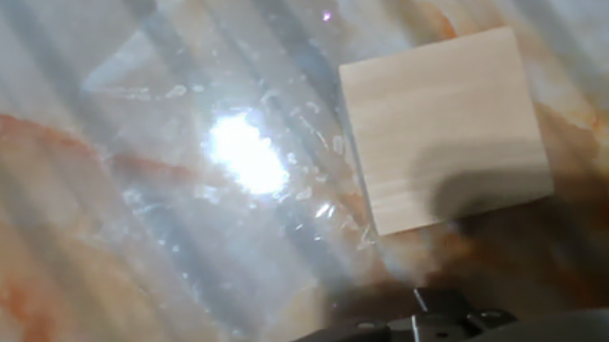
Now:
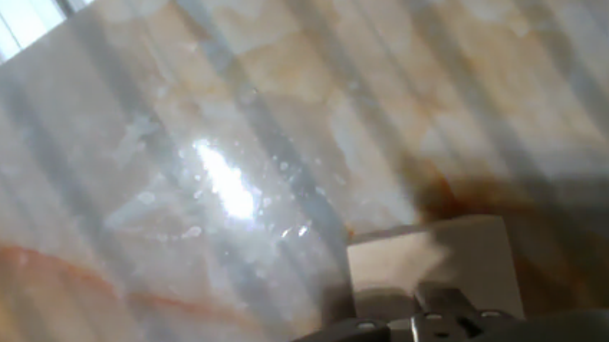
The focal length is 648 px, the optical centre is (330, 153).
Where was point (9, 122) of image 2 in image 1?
out of view
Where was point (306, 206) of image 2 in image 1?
[299, 59]
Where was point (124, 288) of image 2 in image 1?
[106, 151]
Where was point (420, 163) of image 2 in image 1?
[419, 6]
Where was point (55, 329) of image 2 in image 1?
[35, 199]
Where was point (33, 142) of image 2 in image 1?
[2, 2]
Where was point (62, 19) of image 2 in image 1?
out of view
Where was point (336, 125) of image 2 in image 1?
out of view
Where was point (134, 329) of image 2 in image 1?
[119, 196]
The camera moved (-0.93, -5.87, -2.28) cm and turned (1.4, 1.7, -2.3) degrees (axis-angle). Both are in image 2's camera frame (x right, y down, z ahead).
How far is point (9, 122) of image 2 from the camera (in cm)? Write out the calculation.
In image 1: out of view, so can't triangulate
Depth ~ 29.9 cm
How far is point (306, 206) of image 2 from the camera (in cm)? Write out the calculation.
In image 1: (299, 59)
Lens distortion: small
With the camera's turn undone = (299, 59) rotated by (-1.4, -1.7, 2.3) degrees = (283, 73)
Disparity in y = 73 - 206 = -133 px
Pixels from centre = 73 - 153 = -80 px
Depth = (focal length * move down - pixels from centre * move ahead) / disparity = (648 * (-5.87) - (-80) * (-2.28)) / (-133) = (-3803.76 - 182.4) / (-133) = -3986.16 / (-133) = 30.0 cm
